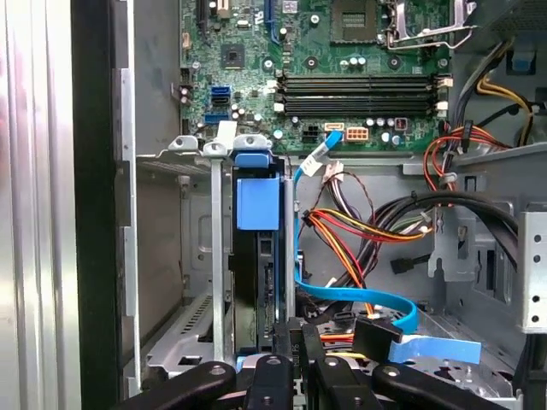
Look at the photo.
(1) Distance, point [20, 385] to the disk at pixel [267, 257]? No need to be exact. Write numbers in words.
Solution: Fourteen inches.
(2) Distance, point [332, 25] to point [282, 150]? No need to be exact. Write numbers in words.
Solution: Five inches.
(3) Distance, point [379, 39] to point [312, 215]? No need to be exact. Write numbers in words.
Solution: Seven inches.
(4) Distance, point [151, 220] to point [207, 314]? No need to be exact. Write numbers in words.
Solution: Three inches.
(5) What is the distance between the camera and the disk at pixel [267, 257]? No need to be exact. Write numbers in words.
Solution: Seven inches.
(6) From where this photo was taken, how far away is point [332, 25]? No need to be exact. Write numbers in words.
Solution: Twelve inches.
(7) Point [151, 220] and point [20, 385]: which is further from the camera?
Solution: Point [20, 385].
